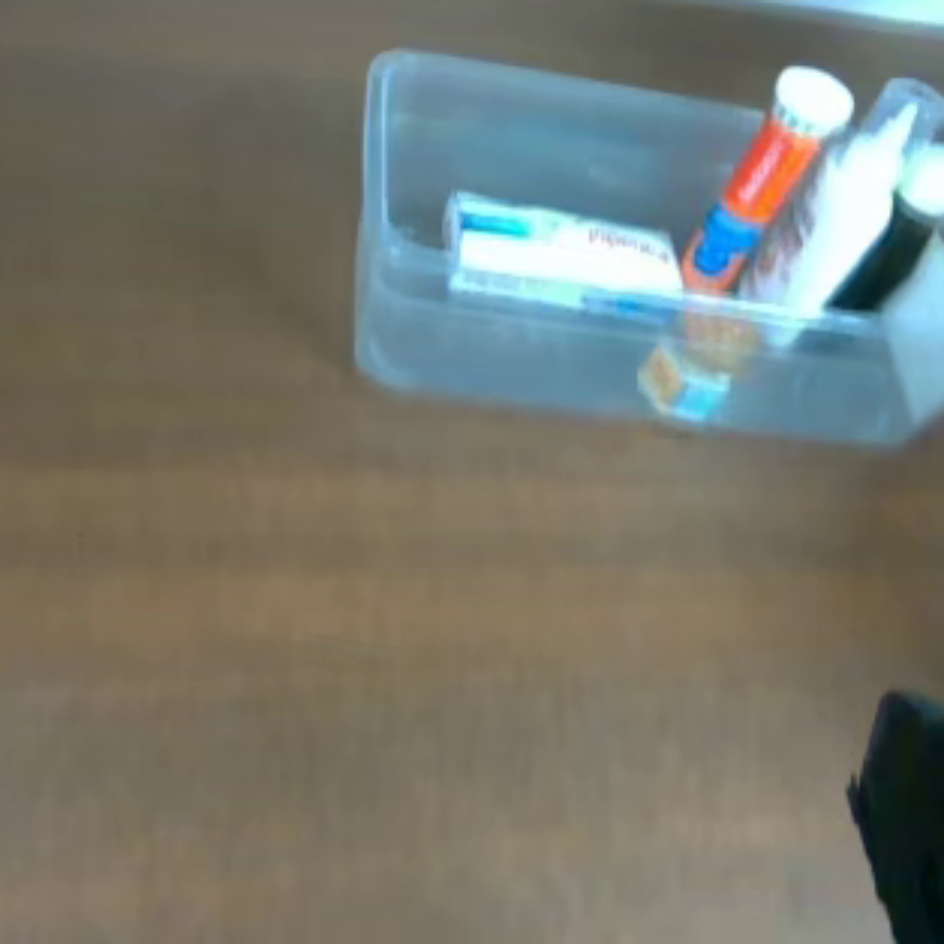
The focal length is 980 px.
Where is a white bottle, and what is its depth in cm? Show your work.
Pixel: (813, 248)
Endpoints: (810, 187), (877, 238)
Apparent size = sqrt((877 - 810)^2 + (238 - 187)^2) = 84 px
Physical size: about 3.9 cm
Depth = focal length * physical size / apparent size = 980 * 3.9 / 84 = 45.5 cm
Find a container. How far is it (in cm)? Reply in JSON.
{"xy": [593, 148], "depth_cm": 49.0}
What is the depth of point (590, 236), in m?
0.495
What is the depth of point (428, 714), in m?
0.378
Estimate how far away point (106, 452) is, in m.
0.414
